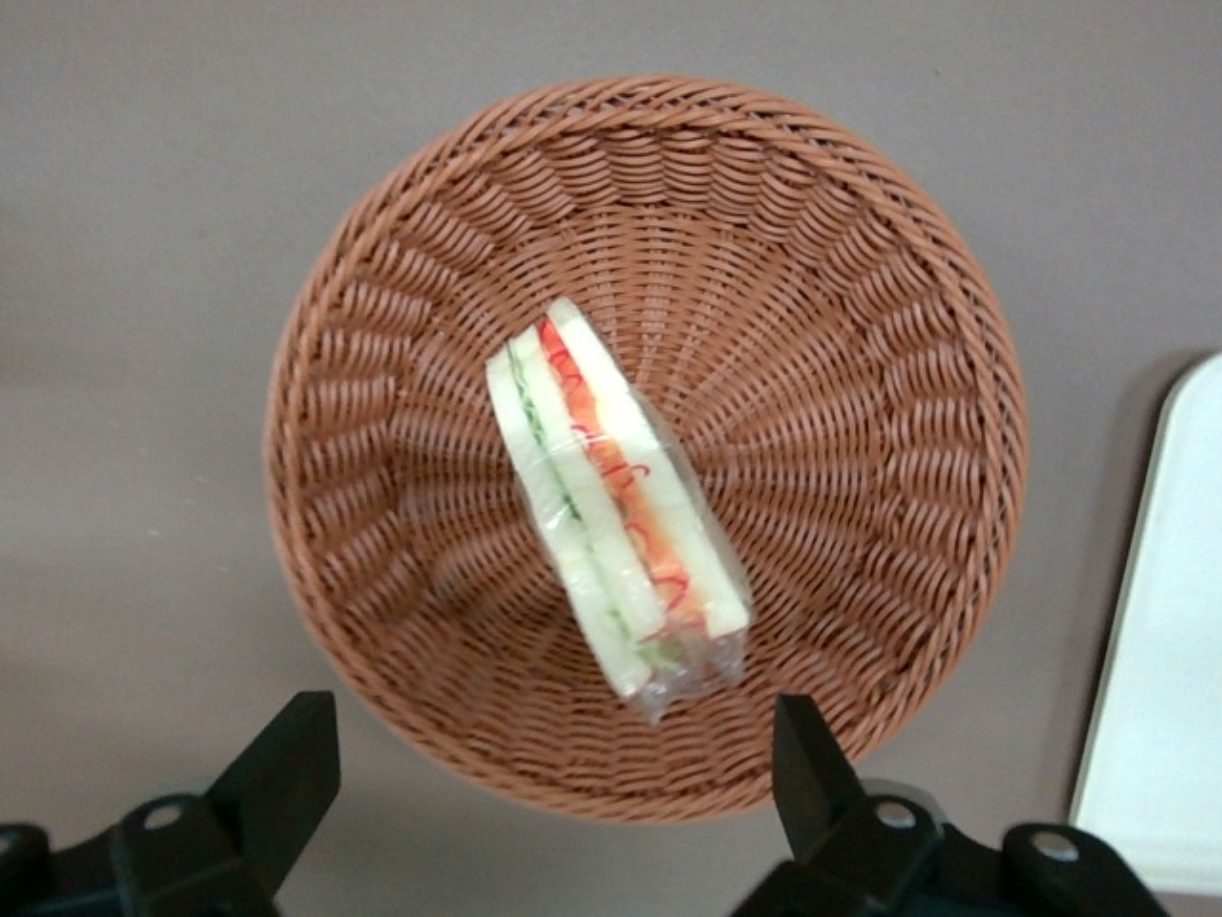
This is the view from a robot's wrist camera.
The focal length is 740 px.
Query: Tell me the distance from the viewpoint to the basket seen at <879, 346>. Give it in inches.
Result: 12.2 in
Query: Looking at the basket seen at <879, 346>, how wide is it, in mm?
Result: 288 mm
